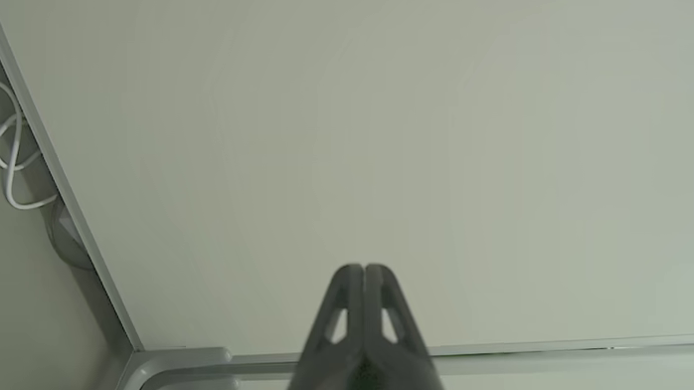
distance from camera to the surface at [409, 206], in centimetres? Return JSON. Answer: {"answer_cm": 74.4}
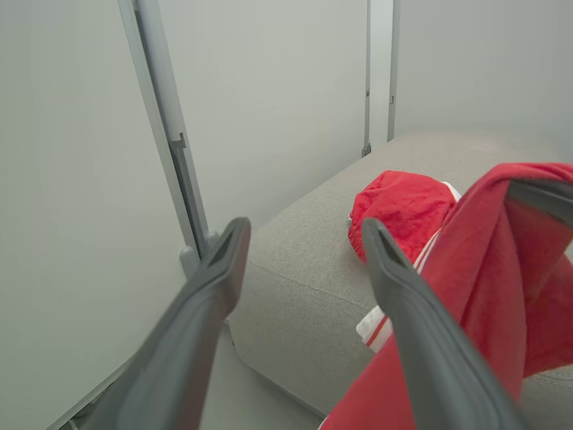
distance from camera to the surface at [111, 331], in centimetres? Return JSON. Answer: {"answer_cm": 61.8}
